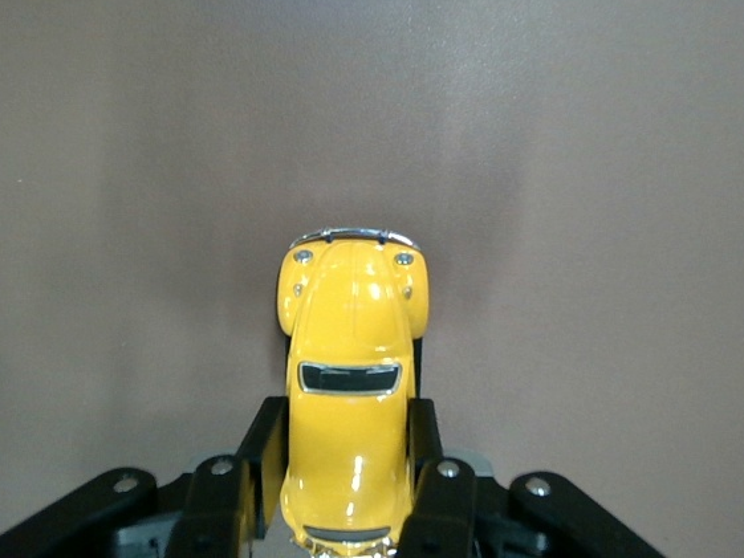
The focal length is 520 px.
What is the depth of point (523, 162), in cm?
17.1
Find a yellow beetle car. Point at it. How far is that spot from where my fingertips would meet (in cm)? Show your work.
Where the fingertips would meet: at (351, 428), depth ≈ 16.4 cm
Yellow beetle car: at (353, 285), depth ≈ 15.0 cm
Forward = object depth − fingertip depth = 15.0 − 16.4 = -1.4 cm
Right of the fingertips ≈ 0.2 cm
Down from the fingertips ≈ -4.7 cm
Total distance = √(forward² + right² + down²) = √((-1.4)² + 0.2² + (-4.7)²) = 4.9 cm
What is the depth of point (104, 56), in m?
0.161
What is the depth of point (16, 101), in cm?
16.2
